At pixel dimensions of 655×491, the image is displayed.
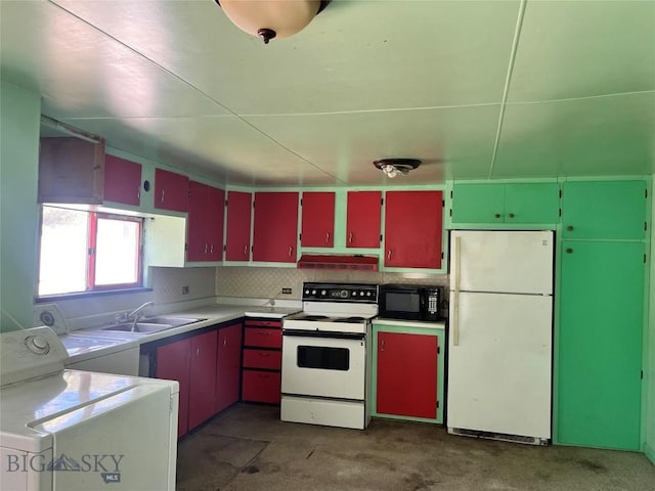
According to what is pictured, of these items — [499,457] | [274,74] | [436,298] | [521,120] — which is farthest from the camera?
[436,298]

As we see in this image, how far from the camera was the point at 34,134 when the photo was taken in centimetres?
211

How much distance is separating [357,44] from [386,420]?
345 centimetres

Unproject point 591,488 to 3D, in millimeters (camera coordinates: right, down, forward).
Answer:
(1713, 1580, 2990)

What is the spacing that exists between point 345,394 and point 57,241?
2501 mm

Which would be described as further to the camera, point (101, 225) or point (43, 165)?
point (101, 225)

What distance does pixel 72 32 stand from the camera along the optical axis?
1480 millimetres

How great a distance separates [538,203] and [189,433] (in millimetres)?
3393

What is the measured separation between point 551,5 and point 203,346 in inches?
130

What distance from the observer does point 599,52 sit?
4.93 ft

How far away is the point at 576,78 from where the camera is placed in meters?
1.72

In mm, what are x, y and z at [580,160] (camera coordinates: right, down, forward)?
(1728, -583, 3139)

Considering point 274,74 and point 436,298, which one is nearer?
point 274,74

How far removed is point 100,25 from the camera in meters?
1.42

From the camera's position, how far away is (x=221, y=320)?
4008 mm

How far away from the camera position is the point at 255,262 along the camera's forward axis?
4812mm

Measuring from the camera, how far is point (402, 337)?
4082mm

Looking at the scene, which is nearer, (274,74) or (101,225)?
(274,74)

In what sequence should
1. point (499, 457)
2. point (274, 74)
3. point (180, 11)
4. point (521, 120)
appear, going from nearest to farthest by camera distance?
point (180, 11)
point (274, 74)
point (521, 120)
point (499, 457)

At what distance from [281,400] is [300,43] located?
10.7ft

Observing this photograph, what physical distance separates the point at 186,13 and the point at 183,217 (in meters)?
2.80

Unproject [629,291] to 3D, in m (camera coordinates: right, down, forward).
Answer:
(2.37, 0.36, 3.61)

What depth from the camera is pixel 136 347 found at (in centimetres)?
286
